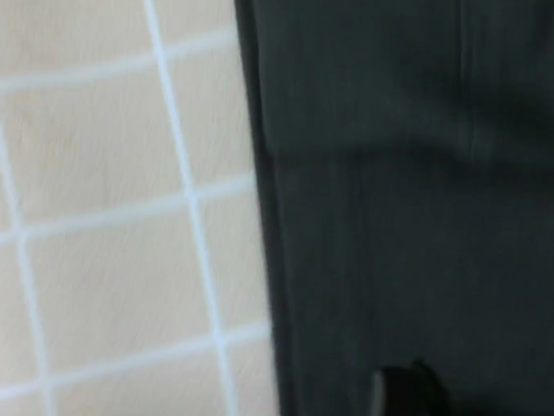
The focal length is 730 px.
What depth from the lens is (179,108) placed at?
0.646ft

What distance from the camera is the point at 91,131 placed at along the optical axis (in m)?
0.199

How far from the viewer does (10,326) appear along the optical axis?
7.69 inches

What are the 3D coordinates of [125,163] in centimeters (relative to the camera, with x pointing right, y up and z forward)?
(-4.1, 1.2, 19.7)

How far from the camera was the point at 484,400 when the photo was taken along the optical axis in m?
0.182

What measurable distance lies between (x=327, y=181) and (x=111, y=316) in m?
0.067

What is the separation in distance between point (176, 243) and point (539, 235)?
0.304 feet

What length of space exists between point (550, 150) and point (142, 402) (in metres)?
0.122

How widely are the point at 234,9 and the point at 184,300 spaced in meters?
0.078

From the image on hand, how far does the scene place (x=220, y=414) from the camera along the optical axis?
19.1 centimetres

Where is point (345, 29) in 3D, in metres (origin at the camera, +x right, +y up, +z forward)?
(0.017, 0.045, 0.187)

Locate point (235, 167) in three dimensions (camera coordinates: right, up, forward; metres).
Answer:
(-0.011, 0.011, 0.194)

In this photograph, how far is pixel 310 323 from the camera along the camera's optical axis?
188 millimetres

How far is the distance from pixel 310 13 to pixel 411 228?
0.198ft

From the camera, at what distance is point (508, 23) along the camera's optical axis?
0.591 feet

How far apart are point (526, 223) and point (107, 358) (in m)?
0.113

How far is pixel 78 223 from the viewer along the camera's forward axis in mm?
196

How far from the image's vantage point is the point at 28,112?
197mm
